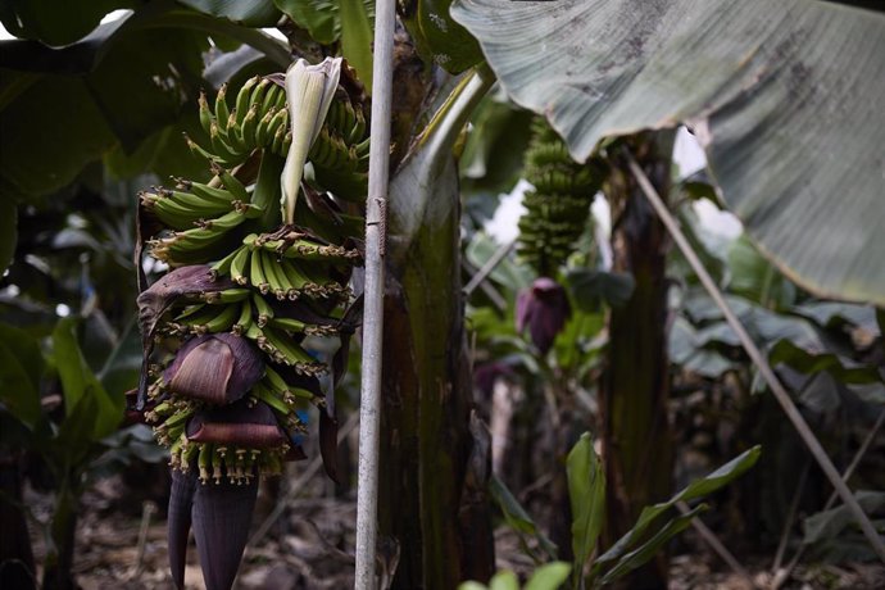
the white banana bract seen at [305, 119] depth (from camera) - 2.022 m.
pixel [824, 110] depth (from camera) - 1.879 m.
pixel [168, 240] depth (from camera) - 2.138 m.
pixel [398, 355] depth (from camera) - 2.547 m.
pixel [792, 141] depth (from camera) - 1.838 m.
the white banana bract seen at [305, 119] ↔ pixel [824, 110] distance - 0.877 m.
